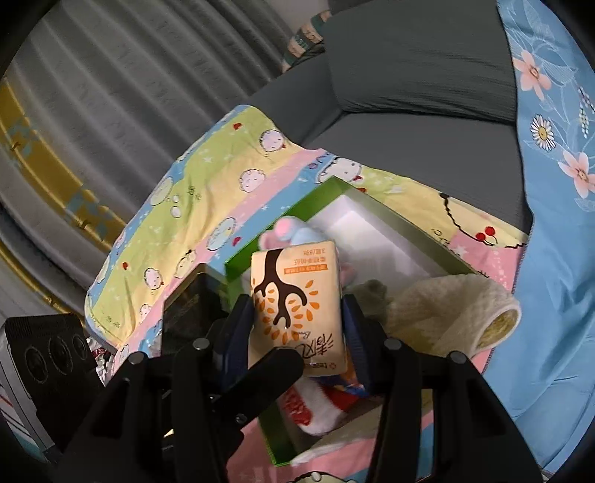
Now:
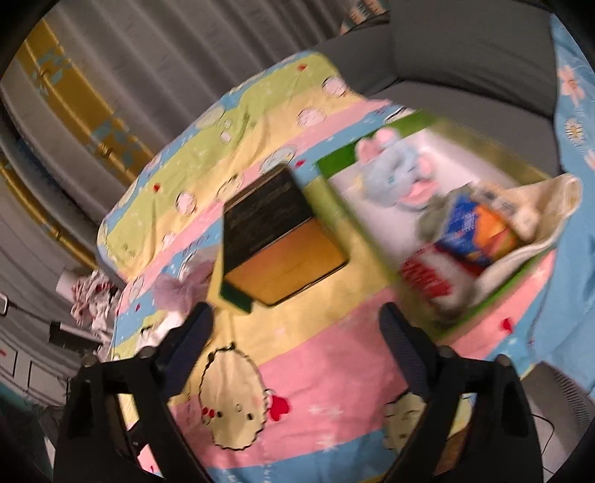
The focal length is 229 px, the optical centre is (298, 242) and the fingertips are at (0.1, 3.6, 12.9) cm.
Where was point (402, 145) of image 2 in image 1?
[306, 230]
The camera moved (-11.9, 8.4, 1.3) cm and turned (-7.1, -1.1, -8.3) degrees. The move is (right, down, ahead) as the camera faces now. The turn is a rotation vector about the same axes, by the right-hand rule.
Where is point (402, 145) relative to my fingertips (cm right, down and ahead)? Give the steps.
Same point in image 1: (306, 230)
Lens distortion: too large to triangulate
Depth ≈ 24.5 cm
Right of the camera ≈ 13.0 cm
Down from the camera ≈ -12.2 cm
From the fingertips = (right, down, depth) − fingertips = (13.0, -12.2, 24.5) − (0.1, 3.6, 12.9) = (12.9, -15.8, 11.6) cm
Between the fingers? no
